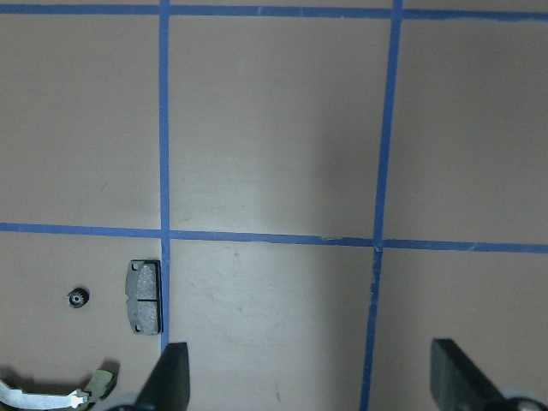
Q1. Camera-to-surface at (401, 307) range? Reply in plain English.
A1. Around 46.5 centimeters.

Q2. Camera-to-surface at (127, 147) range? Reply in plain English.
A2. Around 45.3 centimeters.

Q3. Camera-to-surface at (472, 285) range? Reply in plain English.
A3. Around 45.8 centimeters.

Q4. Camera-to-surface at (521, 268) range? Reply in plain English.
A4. Around 45.3 centimeters.

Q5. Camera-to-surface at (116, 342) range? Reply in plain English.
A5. Around 48.4 centimeters.

